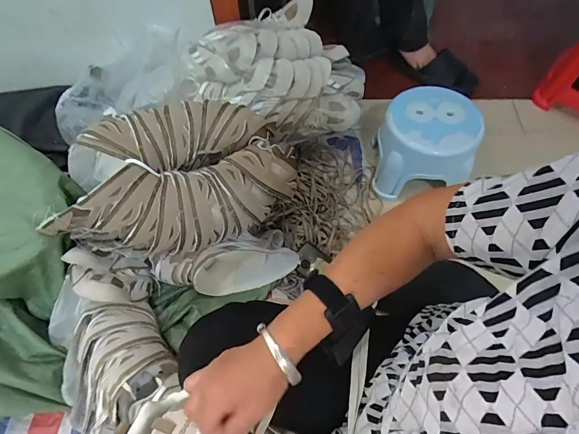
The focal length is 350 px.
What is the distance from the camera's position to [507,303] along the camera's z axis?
0.816ft

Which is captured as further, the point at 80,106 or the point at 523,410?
the point at 80,106

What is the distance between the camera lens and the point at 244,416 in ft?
1.086

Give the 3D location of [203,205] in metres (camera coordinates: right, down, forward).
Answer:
(-0.165, -0.022, 0.677)

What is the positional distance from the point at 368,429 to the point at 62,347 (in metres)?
0.712

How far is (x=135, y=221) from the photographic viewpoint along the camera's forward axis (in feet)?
2.129

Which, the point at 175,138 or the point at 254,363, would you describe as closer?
the point at 254,363

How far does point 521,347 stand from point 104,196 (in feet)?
2.146

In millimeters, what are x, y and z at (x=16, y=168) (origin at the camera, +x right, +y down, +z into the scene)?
(-569, -101, 738)

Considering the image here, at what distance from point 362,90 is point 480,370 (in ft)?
3.271

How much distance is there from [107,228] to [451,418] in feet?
2.028

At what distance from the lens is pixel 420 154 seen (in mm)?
857

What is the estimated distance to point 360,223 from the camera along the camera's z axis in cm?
94.4

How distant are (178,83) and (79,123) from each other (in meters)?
0.269

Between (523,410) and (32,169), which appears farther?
(32,169)

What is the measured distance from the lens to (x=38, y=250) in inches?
28.09

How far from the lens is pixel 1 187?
0.726m

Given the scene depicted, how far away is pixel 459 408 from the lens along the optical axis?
232 mm

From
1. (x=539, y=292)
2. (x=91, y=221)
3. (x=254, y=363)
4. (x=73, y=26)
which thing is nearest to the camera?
(x=539, y=292)

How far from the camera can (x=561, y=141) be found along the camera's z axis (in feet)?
3.754

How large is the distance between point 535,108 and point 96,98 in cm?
142.7

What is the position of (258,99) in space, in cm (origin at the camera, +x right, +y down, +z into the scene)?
(-7.5, -28.5, 85.8)

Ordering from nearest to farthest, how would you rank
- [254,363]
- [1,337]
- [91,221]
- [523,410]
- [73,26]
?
[523,410]
[254,363]
[91,221]
[1,337]
[73,26]
